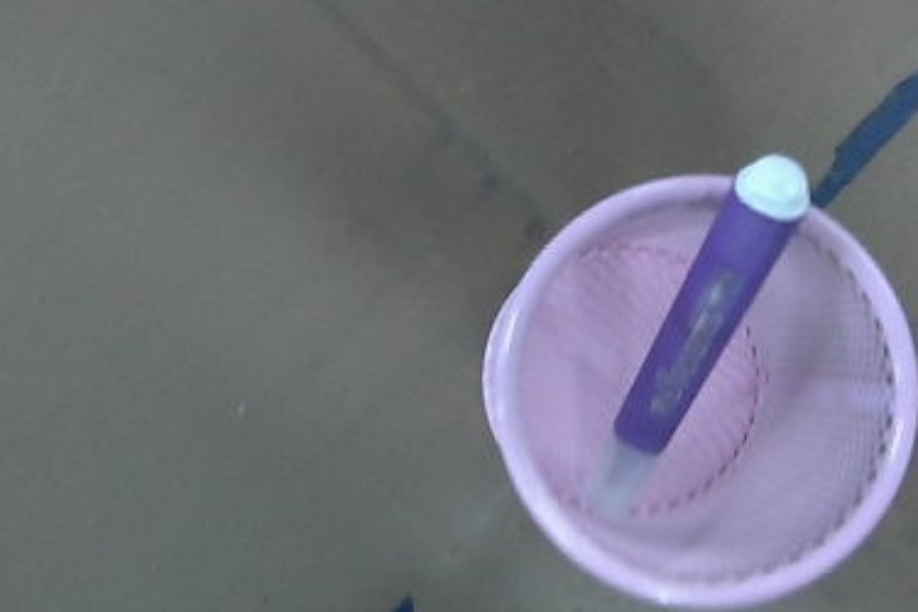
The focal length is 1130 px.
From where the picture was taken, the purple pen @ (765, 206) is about 22 cm away.
